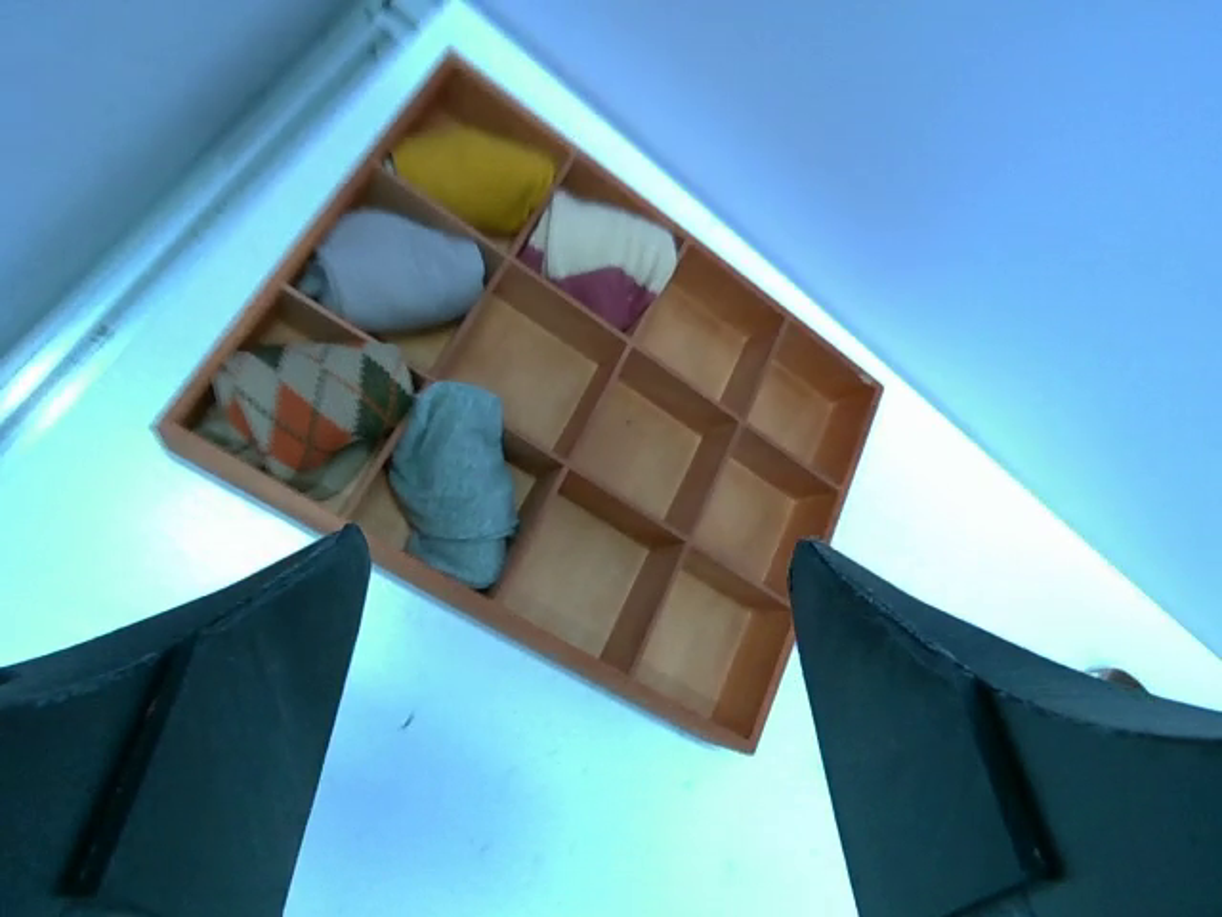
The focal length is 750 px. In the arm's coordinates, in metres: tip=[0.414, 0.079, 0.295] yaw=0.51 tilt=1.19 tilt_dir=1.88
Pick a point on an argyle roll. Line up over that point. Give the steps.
Argyle roll: pixel (308, 396)
Going straight down, the gripper lands at: (366, 618)
Error right in the picture ≈ -0.044 m
Error up in the picture ≈ 0.093 m
Picture right, in the arm's axes = (cos(yaw), sin(yaw)) = (cos(0.51), sin(0.51)) = (0.873, 0.488)
Picture up, in the arm's axes = (-sin(yaw), cos(yaw)) = (-0.488, 0.873)
Move = error right × picture right + error up × picture up = -0.044 × (0.873, 0.488) + 0.093 × (-0.488, 0.873) = (-0.084, 0.060) m
Goal = tip + move = (0.414, 0.079) + (-0.084, 0.060) = (0.330, 0.139) m
Length of the move = √((-0.084)² + 0.060²) = 0.103 m
Lined up already (within 0.02 m)? 0.103 ≥ 0.02, so no
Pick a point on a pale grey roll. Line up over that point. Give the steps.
Pale grey roll: pixel (392, 266)
Going straight down, the gripper lands at: (366, 618)
Error right in the picture ≈ -0.012 m, ignoring height (the point only appears right of the landing spot because of the viewpoint)
Error up in the picture ≈ 0.171 m
Picture right, in the arm's axes = (cos(yaw), sin(yaw)) = (cos(0.51), sin(0.51)) = (0.873, 0.488)
Picture up, in the arm's axes = (-sin(yaw), cos(yaw)) = (-0.488, 0.873)
Move = error right × picture right + error up × picture up = -0.012 × (0.873, 0.488) + 0.171 × (-0.488, 0.873) = (-0.094, 0.143) m
Goal = tip + move = (0.414, 0.079) + (-0.094, 0.143) = (0.320, 0.222) m
Length of the move = √((-0.094)² + 0.143²) = 0.171 m
Lined up already (within 0.02 m)? 0.171 ≥ 0.02, so no
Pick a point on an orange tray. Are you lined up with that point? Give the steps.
Orange tray: pixel (758, 713)
Going straight down, the gripper lands at: (366, 618)
Error right in the picture ≈ 0.213 m
Error up in the picture ≈ -0.047 m
Picture right, in the arm's axes = (cos(yaw), sin(yaw)) = (cos(0.51), sin(0.51)) = (0.873, 0.488)
Picture up, in the arm's axes = (-sin(yaw), cos(yaw)) = (-0.488, 0.873)
Move = error right × picture right + error up × picture up = 0.213 × (0.873, 0.488) + (-0.047) × (-0.488, 0.873) = (0.209, 0.063) m
Goal = tip + move = (0.414, 0.079) + (0.209, 0.063) = (0.623, 0.142) m
Length of the move = √(0.209² + 0.063²) = 0.218 m
Lined up (within 0.02 m)? 0.218 ≥ 0.02, so no
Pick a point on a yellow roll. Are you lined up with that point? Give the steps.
Yellow roll: pixel (472, 172)
Going straight down, the gripper lands at: (366, 618)
Error right in the picture ≈ 0.023 m
Error up in the picture ≈ 0.234 m
Picture right, in the arm's axes = (cos(yaw), sin(yaw)) = (cos(0.51), sin(0.51)) = (0.873, 0.488)
Picture up, in the arm's axes = (-sin(yaw), cos(yaw)) = (-0.488, 0.873)
Move = error right × picture right + error up × picture up = 0.023 × (0.873, 0.488) + 0.234 × (-0.488, 0.873) = (-0.094, 0.216) m
Goal = tip + move = (0.414, 0.079) + (-0.094, 0.216) = (0.320, 0.295) m
Length of the move = √((-0.094)² + 0.216²) = 0.236 m
Lined up (within 0.02 m)? 0.236 ≥ 0.02, so no
